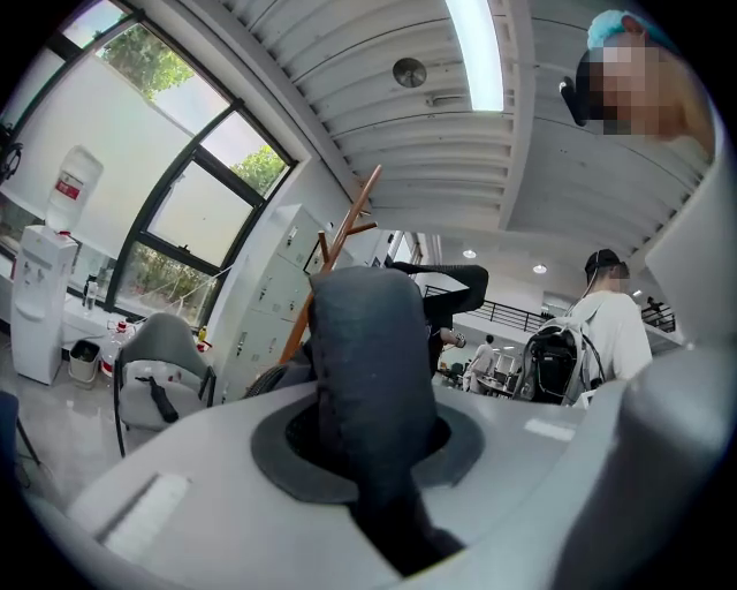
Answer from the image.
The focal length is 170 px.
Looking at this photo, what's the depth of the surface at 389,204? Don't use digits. Two hundred forty-five centimetres.
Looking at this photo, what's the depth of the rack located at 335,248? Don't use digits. Forty-nine centimetres.
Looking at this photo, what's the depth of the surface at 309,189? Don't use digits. One hundred seventy-four centimetres.
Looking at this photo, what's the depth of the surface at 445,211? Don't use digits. Two hundred six centimetres.
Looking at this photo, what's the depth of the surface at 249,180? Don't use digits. One hundred forty centimetres.
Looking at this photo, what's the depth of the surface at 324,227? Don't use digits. One hundred fifty-one centimetres.
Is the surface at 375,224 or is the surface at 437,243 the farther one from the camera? The surface at 437,243.
